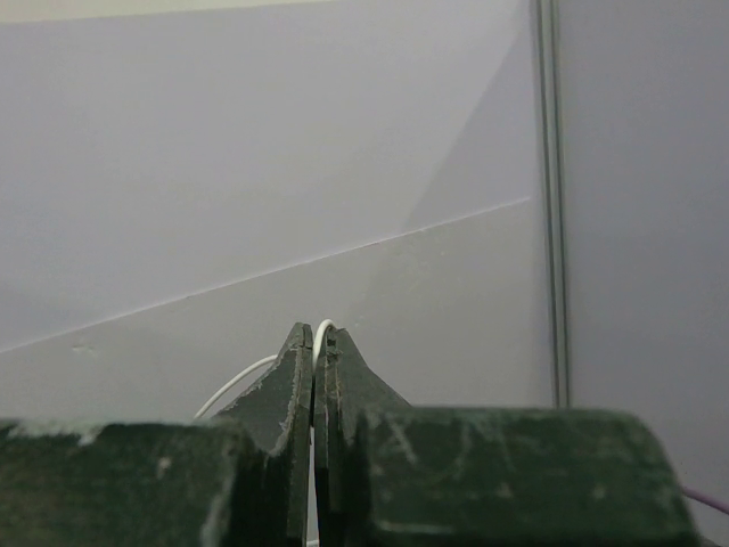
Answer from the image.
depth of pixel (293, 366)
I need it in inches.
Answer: about 4.2 inches
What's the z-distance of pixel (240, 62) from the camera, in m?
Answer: about 0.617 meters
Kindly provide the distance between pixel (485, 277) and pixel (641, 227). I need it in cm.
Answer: about 26.6 centimeters
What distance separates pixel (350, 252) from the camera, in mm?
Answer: about 759 millimeters
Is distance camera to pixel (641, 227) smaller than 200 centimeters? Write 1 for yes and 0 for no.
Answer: 1
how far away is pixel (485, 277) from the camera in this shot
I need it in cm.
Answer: about 92.0 centimeters
